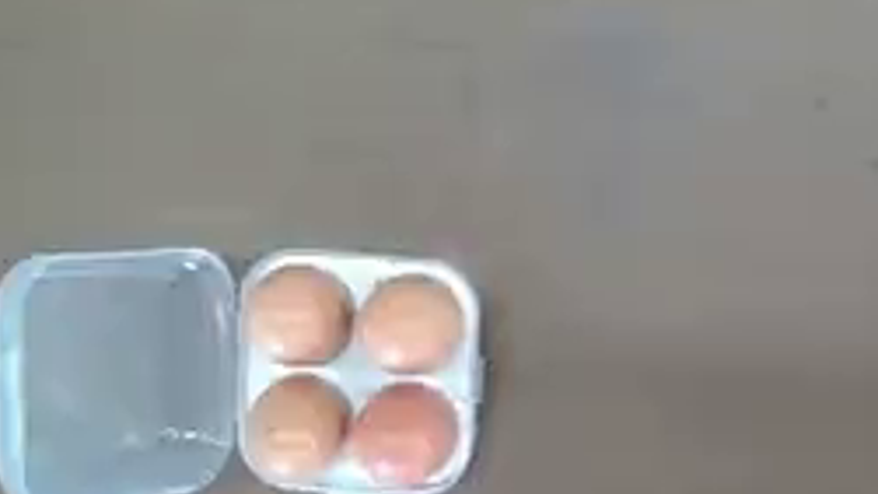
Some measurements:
A grasp on the orange-brown egg at pixel x=299, y=310 requires a jaw opening of about 40 millimetres.
